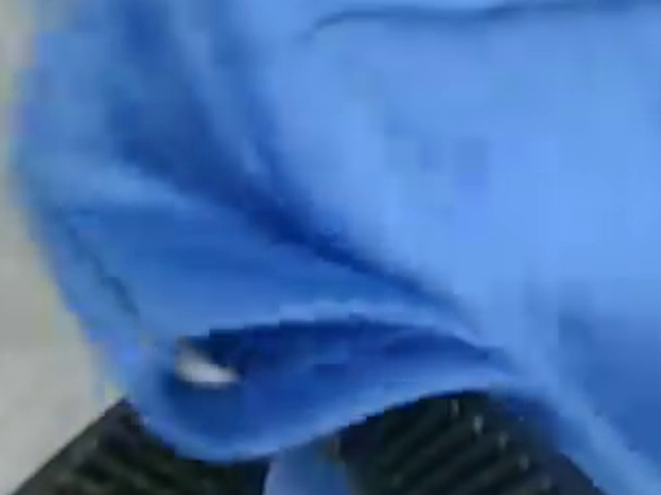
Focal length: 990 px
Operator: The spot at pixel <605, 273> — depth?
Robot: 13.5 centimeters from the camera.
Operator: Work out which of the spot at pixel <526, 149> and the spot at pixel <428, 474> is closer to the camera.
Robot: The spot at pixel <428, 474> sits closer.
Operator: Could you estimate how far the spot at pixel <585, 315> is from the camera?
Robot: 13.7 centimeters.
